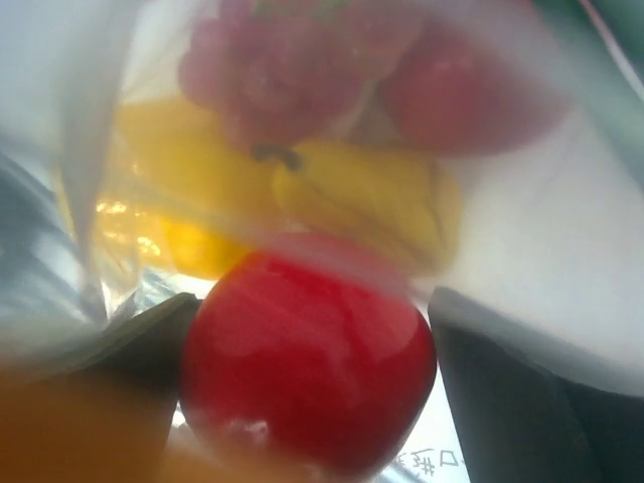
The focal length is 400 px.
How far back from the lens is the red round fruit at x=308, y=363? 10.4 centimeters.
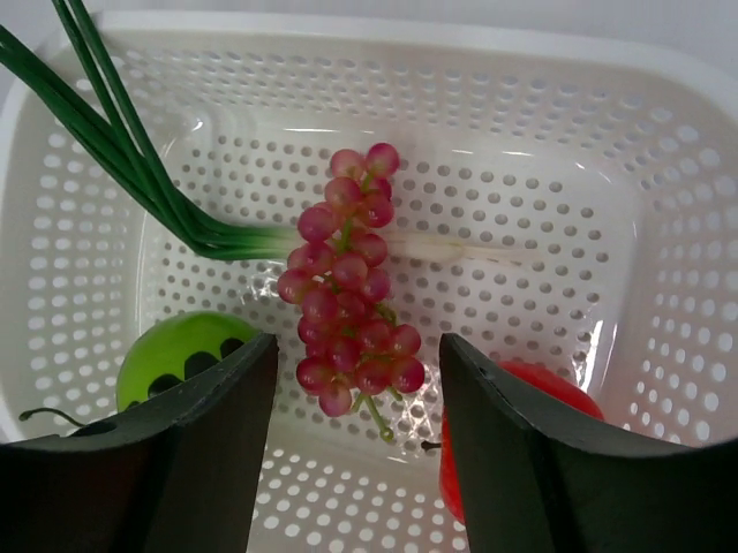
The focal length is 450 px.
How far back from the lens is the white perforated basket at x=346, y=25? 17.9 centimeters.
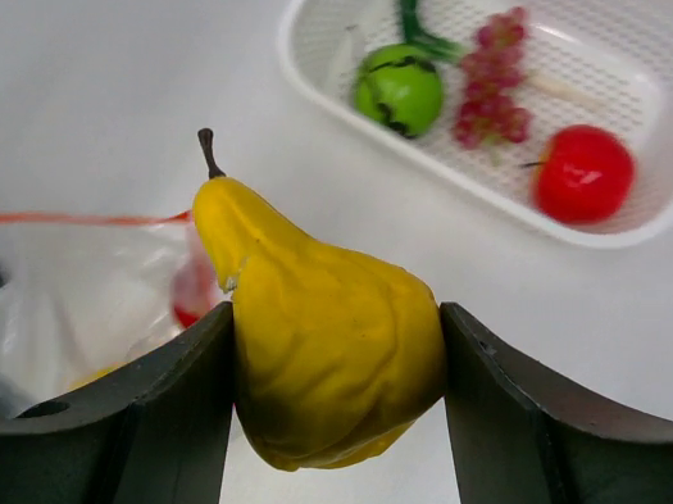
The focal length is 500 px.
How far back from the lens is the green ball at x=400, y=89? 40.4 centimeters.
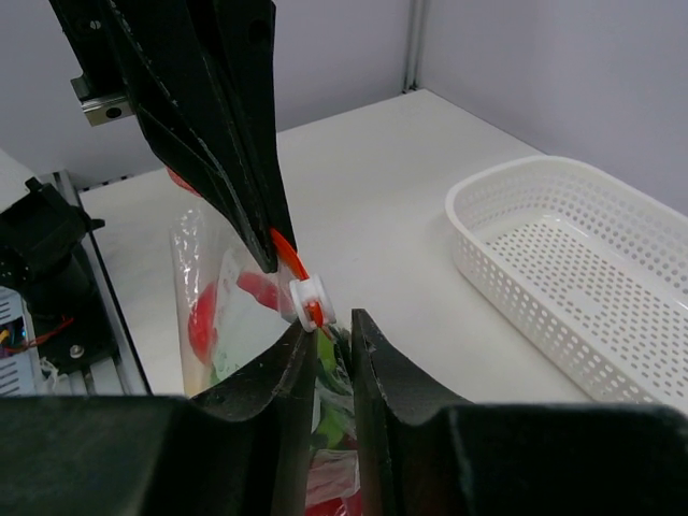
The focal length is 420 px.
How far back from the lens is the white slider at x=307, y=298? 13.6 centimeters.
